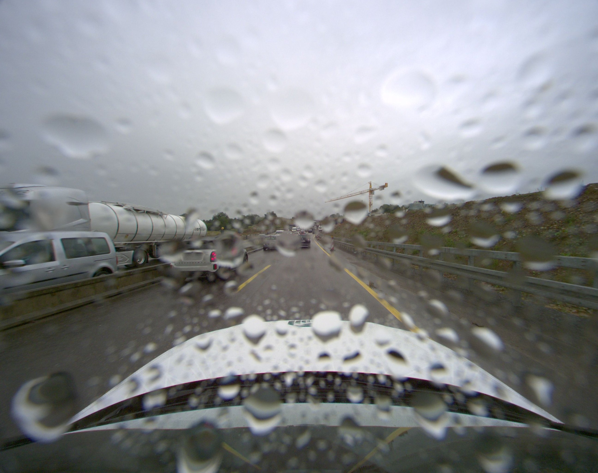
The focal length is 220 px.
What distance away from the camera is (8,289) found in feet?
14.9

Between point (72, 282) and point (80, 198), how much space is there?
533 centimetres

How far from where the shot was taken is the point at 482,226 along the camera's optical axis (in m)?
14.8

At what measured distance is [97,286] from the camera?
223 inches

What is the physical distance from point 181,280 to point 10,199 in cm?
731

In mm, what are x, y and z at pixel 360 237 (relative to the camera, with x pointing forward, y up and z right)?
(35820, -292, 9177)

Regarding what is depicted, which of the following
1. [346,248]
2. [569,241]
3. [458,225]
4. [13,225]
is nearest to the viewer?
[13,225]

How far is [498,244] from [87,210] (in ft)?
62.9

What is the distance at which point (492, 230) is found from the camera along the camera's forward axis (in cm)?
1293

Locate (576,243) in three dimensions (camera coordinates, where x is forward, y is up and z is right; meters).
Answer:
(8.75, -0.30, 10.69)

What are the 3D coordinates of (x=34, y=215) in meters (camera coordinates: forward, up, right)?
(9.12, 0.79, -10.97)

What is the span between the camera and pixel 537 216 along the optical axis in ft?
39.4

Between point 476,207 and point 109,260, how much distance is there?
23.2 m

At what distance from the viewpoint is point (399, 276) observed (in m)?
8.27

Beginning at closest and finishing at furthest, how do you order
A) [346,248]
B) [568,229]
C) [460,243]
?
1. [568,229]
2. [460,243]
3. [346,248]

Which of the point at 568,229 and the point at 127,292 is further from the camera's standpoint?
the point at 568,229

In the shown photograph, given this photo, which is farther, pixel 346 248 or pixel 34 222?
pixel 346 248

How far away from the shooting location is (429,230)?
20.2 m

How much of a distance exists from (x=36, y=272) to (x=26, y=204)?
16.8ft

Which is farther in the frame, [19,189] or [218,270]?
[19,189]

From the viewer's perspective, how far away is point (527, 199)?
14.1 meters

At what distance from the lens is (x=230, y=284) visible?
7.05 meters

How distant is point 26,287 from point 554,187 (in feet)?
74.5
